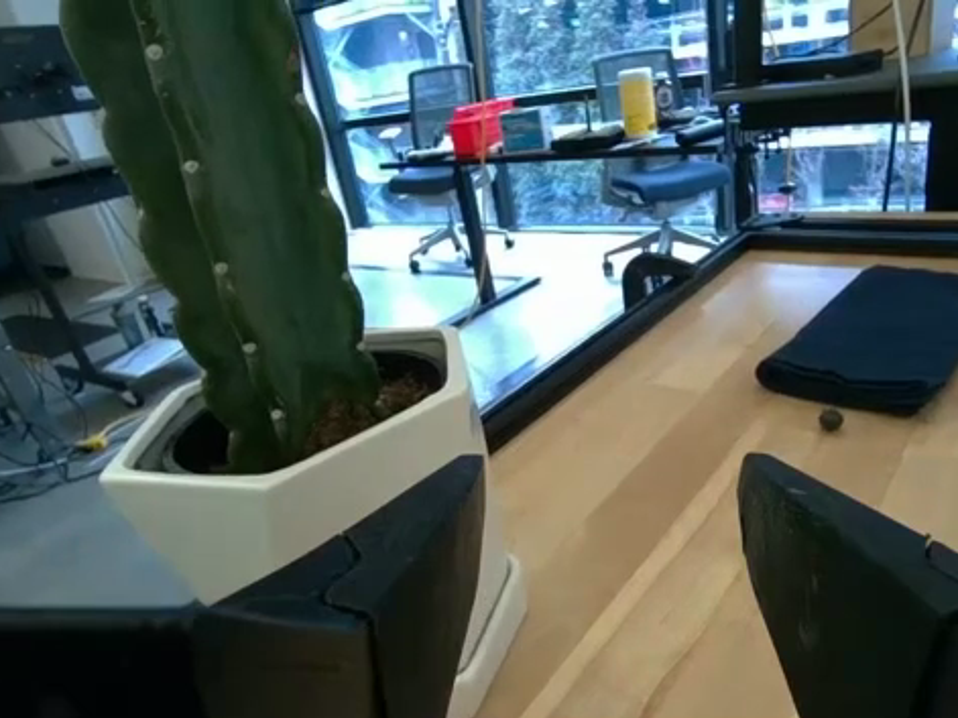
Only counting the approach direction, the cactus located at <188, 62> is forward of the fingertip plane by 12 centimeters.
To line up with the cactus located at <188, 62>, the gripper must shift left.
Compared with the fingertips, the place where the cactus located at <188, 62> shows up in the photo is higher.
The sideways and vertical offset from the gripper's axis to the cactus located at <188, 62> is 12 centimeters left and 8 centimeters up.
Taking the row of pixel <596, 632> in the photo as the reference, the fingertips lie above it.
